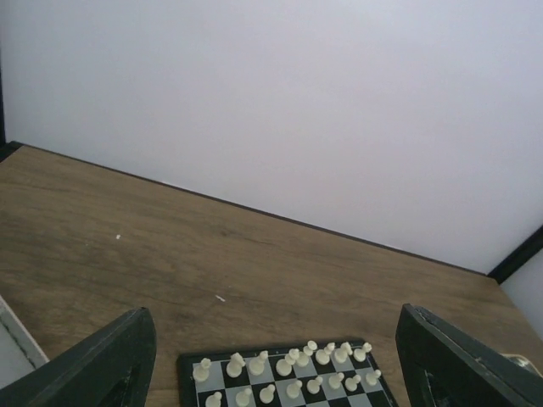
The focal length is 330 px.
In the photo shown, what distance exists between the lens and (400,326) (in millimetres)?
94

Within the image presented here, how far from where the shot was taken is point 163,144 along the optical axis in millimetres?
630

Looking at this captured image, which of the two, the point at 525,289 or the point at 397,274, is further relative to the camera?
the point at 525,289

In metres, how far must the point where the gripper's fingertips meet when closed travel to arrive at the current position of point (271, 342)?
0.397

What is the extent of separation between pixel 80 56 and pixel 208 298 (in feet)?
1.437

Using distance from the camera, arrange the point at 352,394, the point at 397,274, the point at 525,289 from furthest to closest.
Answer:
the point at 525,289, the point at 397,274, the point at 352,394

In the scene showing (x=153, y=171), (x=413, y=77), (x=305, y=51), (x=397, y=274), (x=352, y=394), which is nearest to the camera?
(x=352, y=394)

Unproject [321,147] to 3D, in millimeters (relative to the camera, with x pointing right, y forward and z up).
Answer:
(91, 654, 117)

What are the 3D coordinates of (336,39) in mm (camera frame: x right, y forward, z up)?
(101, 540, 273)

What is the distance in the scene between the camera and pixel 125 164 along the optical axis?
64.9 cm

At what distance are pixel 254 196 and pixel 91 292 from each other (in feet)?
1.227

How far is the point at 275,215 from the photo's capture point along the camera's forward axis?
74.2 cm

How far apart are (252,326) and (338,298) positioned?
0.184m

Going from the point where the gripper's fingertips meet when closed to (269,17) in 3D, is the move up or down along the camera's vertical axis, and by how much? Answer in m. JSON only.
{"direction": "up", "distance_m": 0.330}

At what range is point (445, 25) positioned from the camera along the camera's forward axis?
0.538 m

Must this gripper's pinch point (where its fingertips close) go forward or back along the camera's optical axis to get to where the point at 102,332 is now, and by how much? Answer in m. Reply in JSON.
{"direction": "back", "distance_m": 0.020}

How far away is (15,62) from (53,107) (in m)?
0.080

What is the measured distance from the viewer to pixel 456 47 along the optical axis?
560mm

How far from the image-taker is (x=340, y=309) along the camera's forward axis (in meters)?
0.563

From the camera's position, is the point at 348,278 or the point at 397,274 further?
the point at 397,274

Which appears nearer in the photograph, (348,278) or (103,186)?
(103,186)

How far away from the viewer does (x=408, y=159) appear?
68.4cm

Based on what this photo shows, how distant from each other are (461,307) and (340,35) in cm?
60.0

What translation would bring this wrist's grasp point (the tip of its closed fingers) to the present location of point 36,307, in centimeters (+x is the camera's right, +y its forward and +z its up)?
(-27.5, 28.2, -8.1)

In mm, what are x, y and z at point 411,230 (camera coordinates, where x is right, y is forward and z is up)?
(332, 803, -58)

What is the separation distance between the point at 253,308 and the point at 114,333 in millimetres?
440

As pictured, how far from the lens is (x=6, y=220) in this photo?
45.1 centimetres
